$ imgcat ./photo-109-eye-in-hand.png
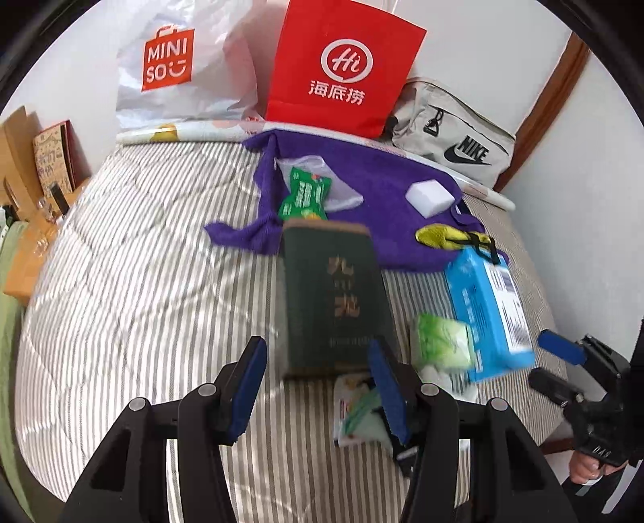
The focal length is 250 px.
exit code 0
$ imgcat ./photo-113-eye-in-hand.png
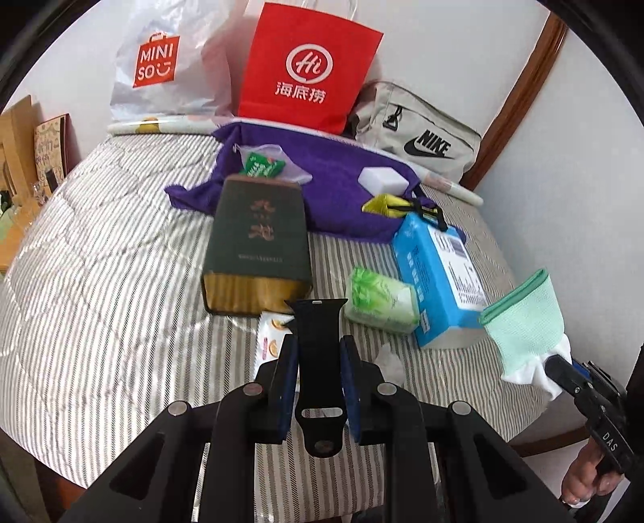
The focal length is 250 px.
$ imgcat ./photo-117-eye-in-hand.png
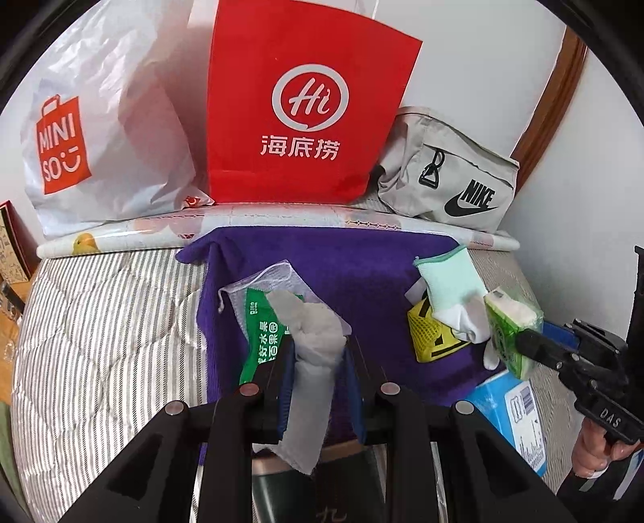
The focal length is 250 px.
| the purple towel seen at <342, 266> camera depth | 0.288 m. |
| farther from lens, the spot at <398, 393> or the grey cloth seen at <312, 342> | The grey cloth seen at <312, 342>. |
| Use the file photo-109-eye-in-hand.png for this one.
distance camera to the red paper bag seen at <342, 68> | 0.295 m. |
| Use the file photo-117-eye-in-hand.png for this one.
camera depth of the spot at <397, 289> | 0.292 m. |
